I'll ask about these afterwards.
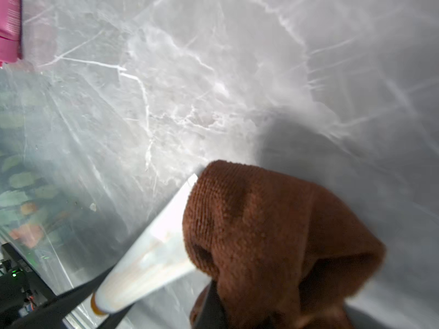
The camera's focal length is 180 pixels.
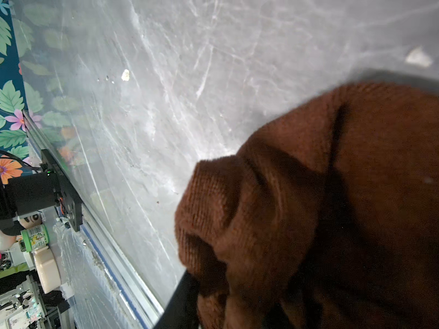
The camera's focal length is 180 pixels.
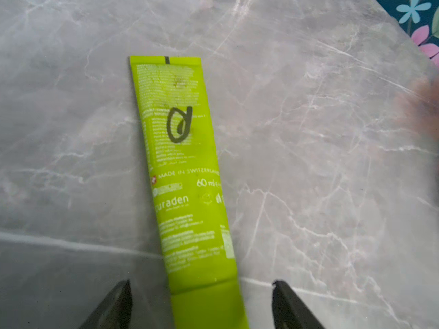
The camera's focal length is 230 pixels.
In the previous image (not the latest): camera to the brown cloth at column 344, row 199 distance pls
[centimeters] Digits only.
7.0

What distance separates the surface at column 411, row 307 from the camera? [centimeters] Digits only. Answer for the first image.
8.0

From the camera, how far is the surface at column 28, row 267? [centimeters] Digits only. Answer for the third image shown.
8.6

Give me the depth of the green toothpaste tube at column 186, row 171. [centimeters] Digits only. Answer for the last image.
10.1

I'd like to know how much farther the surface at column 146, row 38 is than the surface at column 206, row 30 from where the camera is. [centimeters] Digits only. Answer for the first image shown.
2.1

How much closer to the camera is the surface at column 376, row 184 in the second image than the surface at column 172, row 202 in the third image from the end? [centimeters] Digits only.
7.6

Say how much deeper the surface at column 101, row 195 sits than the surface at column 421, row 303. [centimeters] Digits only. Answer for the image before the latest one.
18.1

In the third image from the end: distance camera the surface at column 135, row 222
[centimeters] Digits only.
17.0

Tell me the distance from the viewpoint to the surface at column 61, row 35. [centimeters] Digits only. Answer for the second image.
22.8

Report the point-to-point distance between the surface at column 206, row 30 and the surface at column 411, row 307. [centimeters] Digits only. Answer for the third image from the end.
15.9

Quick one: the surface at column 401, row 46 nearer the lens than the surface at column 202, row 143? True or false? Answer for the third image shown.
False.

